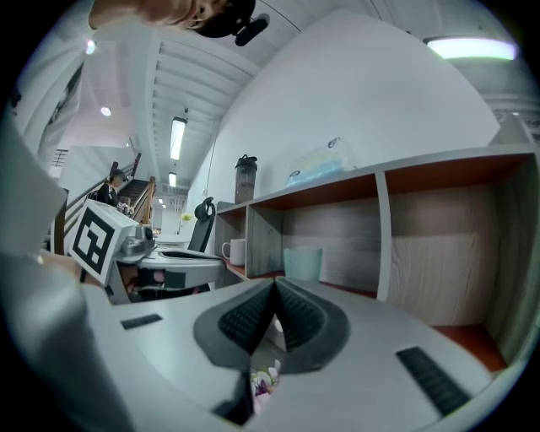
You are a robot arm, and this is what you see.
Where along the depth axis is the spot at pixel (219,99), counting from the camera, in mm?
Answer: 1307 mm
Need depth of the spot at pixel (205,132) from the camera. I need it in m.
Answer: 1.87 m
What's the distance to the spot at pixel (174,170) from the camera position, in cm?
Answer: 297 cm
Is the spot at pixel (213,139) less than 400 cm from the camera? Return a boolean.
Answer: true
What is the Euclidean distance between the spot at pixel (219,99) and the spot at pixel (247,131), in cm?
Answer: 128 cm
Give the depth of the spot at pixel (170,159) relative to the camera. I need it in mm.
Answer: 2505 mm
